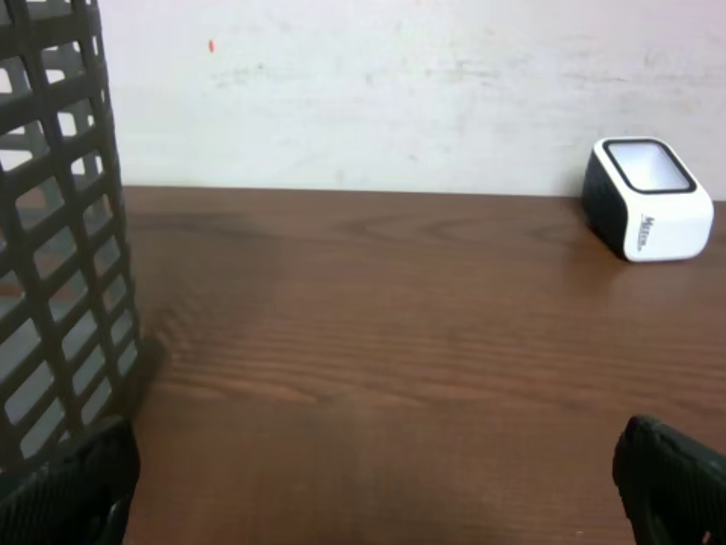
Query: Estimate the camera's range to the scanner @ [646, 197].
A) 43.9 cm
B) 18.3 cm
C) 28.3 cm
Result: A
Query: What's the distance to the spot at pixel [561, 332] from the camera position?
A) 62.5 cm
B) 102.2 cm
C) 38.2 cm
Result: C
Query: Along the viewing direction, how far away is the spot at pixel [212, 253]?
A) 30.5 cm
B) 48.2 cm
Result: B
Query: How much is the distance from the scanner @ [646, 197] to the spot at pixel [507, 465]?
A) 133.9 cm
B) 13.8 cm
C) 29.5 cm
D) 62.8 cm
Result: C
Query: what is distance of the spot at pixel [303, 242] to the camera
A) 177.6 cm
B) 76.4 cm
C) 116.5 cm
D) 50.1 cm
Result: D
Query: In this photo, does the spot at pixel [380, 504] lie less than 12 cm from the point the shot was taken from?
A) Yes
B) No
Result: B
